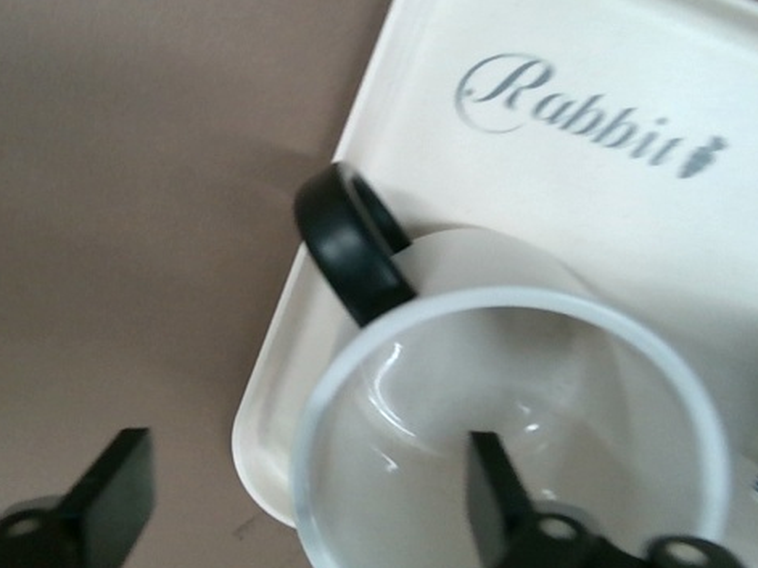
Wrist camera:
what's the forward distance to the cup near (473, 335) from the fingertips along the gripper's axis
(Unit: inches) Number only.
2.2

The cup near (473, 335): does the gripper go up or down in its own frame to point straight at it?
up

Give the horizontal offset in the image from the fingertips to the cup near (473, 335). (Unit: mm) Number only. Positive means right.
54

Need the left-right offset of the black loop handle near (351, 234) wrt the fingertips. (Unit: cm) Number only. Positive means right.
1.1

